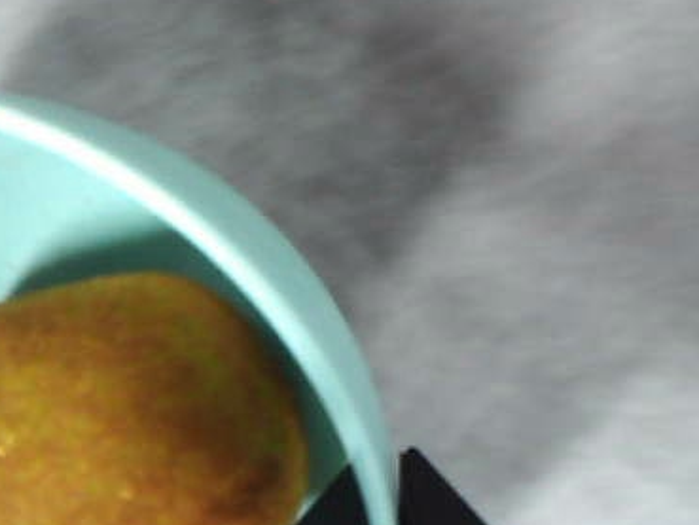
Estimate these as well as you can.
Query: depth of the yellow-brown fruit at pixel column 67, row 467
Use mm. Just the number.
Result: 117
Query: distance camera point column 387, row 332
Use mm. Just the number.
Result: 147
Query: what's the real distance point column 146, row 237 to the yellow-brown fruit at pixel column 67, row 467
Use mm. Just the number.
Result: 39
